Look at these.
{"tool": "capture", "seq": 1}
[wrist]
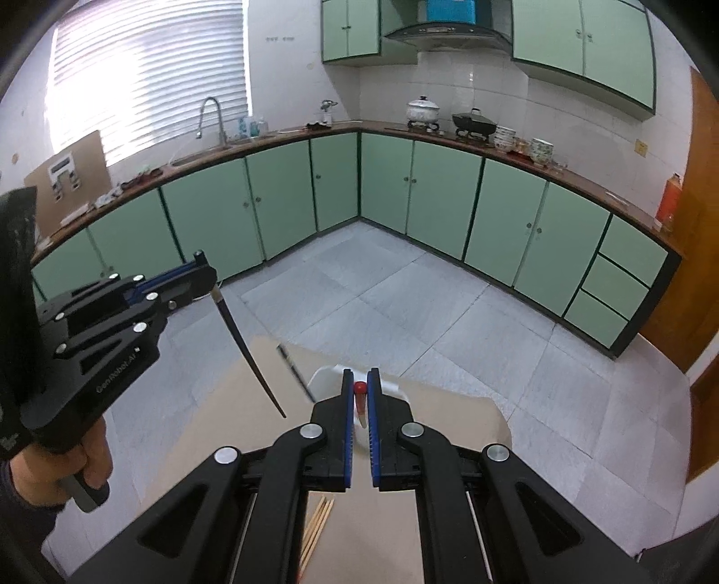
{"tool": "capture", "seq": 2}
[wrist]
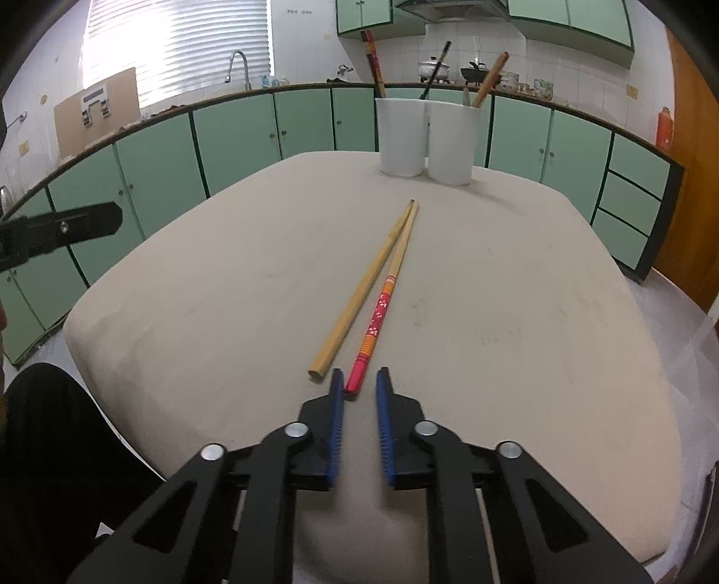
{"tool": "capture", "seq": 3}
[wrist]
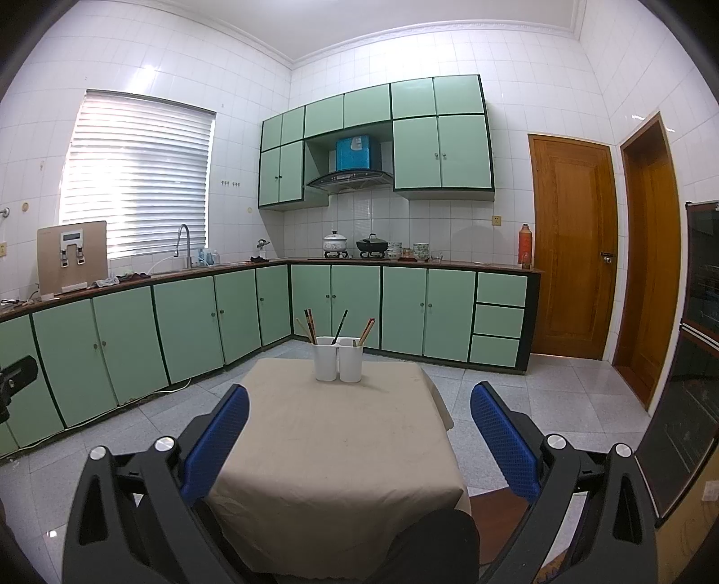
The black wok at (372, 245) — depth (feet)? 8
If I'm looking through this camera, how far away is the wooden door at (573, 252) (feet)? 6
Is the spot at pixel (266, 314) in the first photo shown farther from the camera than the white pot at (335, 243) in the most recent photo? no
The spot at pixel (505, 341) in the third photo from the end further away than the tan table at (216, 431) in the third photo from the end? yes
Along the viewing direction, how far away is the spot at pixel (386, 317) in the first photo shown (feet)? 5
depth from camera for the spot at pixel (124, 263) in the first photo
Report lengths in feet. 3
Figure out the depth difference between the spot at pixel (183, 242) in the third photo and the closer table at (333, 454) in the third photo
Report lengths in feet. 5
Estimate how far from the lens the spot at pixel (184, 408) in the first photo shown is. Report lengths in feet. 3
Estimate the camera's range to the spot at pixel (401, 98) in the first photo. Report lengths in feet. 6
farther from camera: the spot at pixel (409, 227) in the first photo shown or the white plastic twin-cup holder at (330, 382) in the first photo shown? spot at pixel (409, 227) in the first photo shown
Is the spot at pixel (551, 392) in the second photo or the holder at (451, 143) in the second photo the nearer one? spot at pixel (551, 392) in the second photo
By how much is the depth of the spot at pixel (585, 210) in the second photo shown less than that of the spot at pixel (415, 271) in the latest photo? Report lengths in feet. 3
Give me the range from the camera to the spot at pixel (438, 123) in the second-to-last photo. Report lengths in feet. 1
